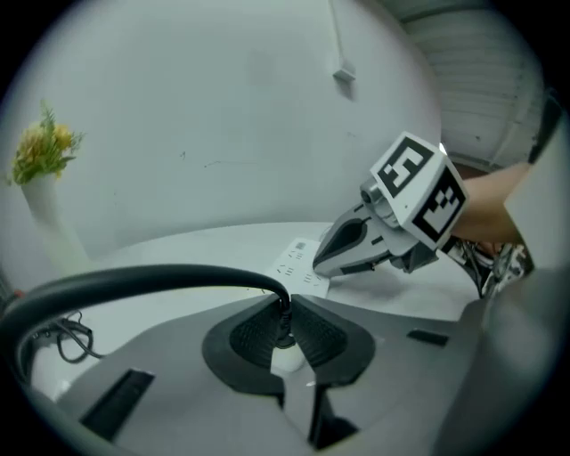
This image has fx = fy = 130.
[request] Is the spot at pixel [280, 157] further back in the scene than the spot at pixel [346, 141]?
(a) No
(b) Yes
[reply] (a) No
[request] Is the spot at pixel [359, 125] further back in the scene than the spot at pixel [241, 154]?
(a) No
(b) Yes
[reply] (b) Yes
[request] Is the spot at pixel [294, 185] further back in the scene than the spot at pixel [377, 275]?
(a) No
(b) Yes
[reply] (b) Yes
[request] How far from the spot at pixel [241, 154] is the spot at pixel [280, 157]?
(a) 7.6 inches
(b) 4.6 inches
[reply] (b) 4.6 inches
[request] Estimate depth: the spot at pixel [266, 155].
(a) 14.6 inches
(b) 7.3 inches
[reply] (a) 14.6 inches
[request] how far the spot at pixel [377, 275] from the spot at pixel [294, 185]
(a) 20.0 inches
(b) 14.0 inches
(c) 9.7 inches
(d) 6.8 inches
[reply] (b) 14.0 inches
